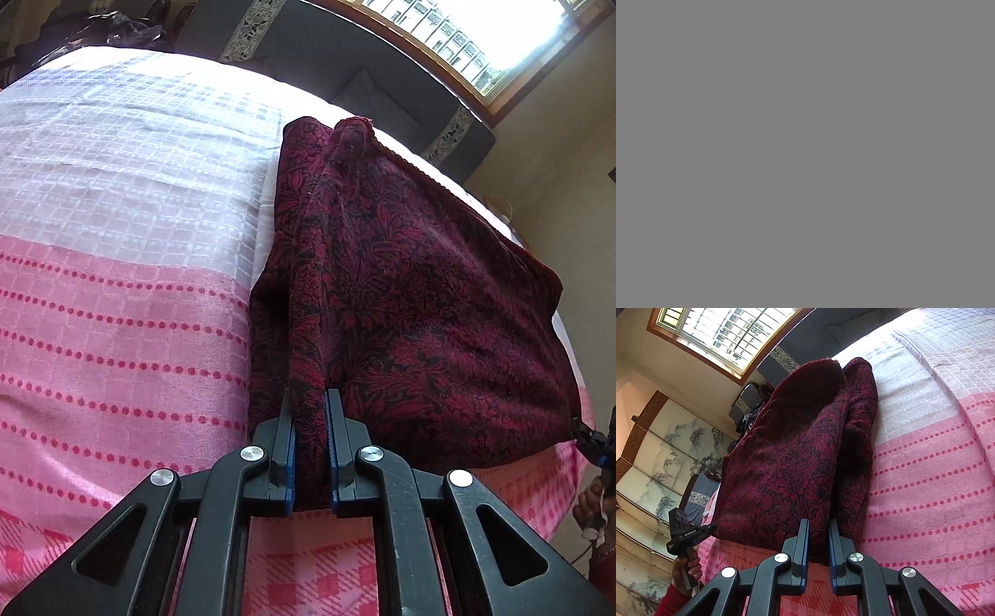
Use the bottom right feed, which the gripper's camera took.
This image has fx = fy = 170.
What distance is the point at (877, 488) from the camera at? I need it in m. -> Around 0.133 meters.
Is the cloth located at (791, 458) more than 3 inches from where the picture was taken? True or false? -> True.
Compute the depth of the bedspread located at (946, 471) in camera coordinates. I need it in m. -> Around 0.091 meters.
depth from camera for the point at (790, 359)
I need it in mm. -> Around 1216 millimeters.
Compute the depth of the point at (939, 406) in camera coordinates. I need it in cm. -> Around 11.9 centimeters.
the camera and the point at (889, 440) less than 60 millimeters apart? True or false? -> False.
